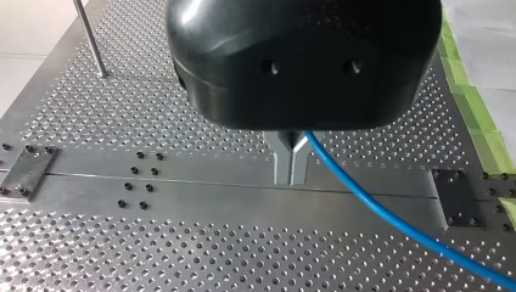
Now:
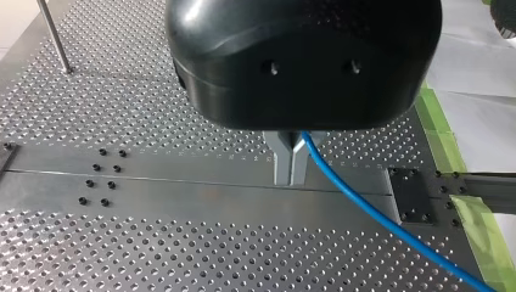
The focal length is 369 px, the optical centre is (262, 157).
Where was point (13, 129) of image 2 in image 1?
[53, 133]
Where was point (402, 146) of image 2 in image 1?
[445, 146]
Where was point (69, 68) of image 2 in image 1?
[105, 72]
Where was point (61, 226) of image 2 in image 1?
[101, 229]
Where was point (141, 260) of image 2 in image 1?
[180, 264]
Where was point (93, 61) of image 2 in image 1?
[127, 65]
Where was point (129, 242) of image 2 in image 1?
[168, 246]
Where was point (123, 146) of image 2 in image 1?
[160, 149]
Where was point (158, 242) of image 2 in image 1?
[197, 246]
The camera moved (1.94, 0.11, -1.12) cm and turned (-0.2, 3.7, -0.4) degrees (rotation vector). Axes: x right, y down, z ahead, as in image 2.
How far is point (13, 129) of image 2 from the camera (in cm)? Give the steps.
Same point in image 1: (53, 133)
Lens distortion: small
Corrected for the turn = (53, 133) rotated by (0.2, -3.7, 0.4) degrees = (20, 129)
Parallax in x = 20 - 13 = 7 px, too small to triangulate
Depth by eye ~ 59.1 cm
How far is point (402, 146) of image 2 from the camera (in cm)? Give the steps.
Same point in image 1: (445, 146)
Lens distortion: small
Corrected for the turn = (445, 146) rotated by (0.2, -3.7, 0.4) degrees = (416, 146)
Parallax in x = 416 - 402 = 14 px
Pixels from centre = 416 - 262 = 154 px
Depth = (focal length * move right - pixels from centre * move ahead) / parallax = (369 * 1.94 - 154 * (-1.12)) / 14 = (715.86 - (-172.48)) / 14 = 888.34 / 14 = 63.5 cm
